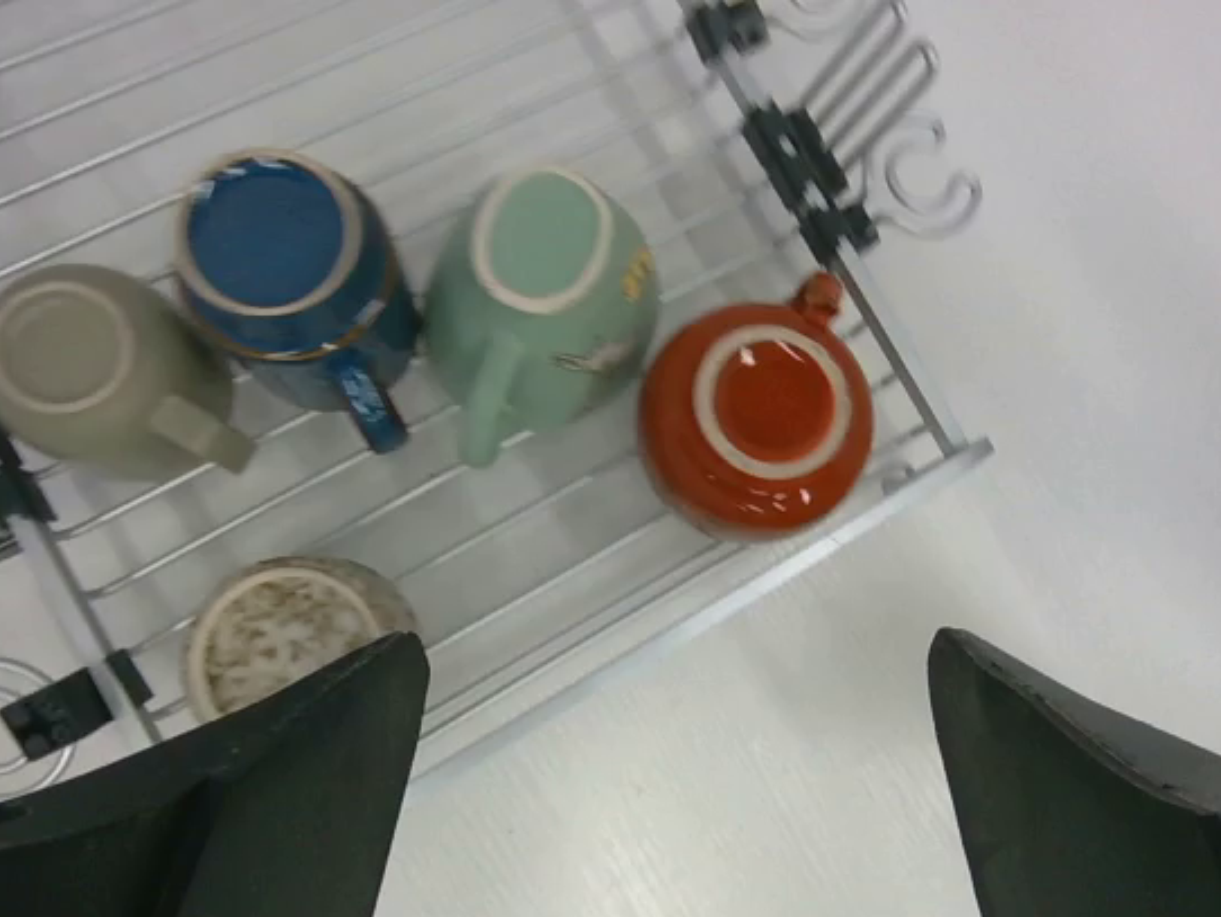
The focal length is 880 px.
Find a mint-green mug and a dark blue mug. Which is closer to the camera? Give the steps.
Mint-green mug: pixel (544, 298), depth ≈ 27.4 cm
Dark blue mug: pixel (291, 282), depth ≈ 24.6 cm
Depths: 24.6 < 27.4
Answer: dark blue mug
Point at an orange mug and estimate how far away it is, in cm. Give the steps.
Location: (758, 415)
Edge pixels: (644, 462), (864, 381)
Size in the image = √((864 − 644)² + (462 − 381)²) = 234 px
True size ≈ 7.9 cm
Depth = focal length × true size / size in the image = 880 × 7.9 / 234 = 29.7 cm
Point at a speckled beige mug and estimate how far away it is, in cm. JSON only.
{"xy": [291, 613], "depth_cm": 27.4}
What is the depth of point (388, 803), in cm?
13.4
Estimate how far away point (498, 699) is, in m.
0.36
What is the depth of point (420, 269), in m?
0.38
